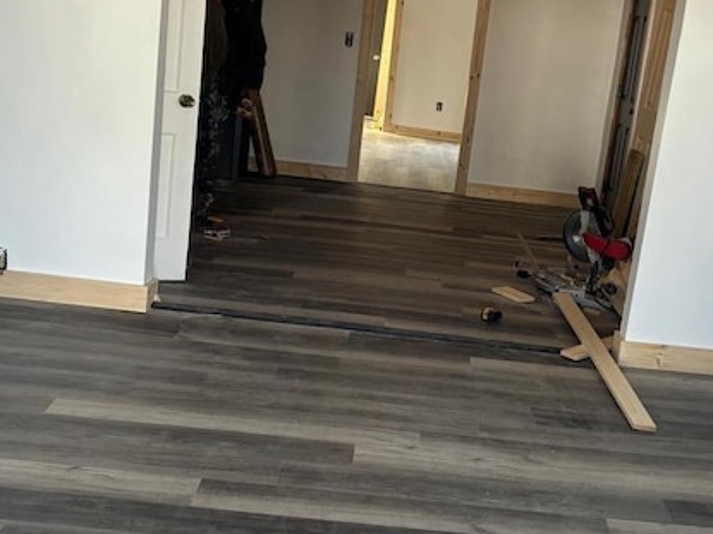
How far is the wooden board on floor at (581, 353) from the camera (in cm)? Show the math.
Edges: (560, 355), (615, 340)
Actual span ≈ 28.0 cm
Apparent span = sqrt((615 - 560)^2 + (355 - 340)^2) = 57 px
Focal length ≈ 1030 px
Distance = focal length * actual span / apparent span = 1030 * 28.0 / 57 = 506.0 cm
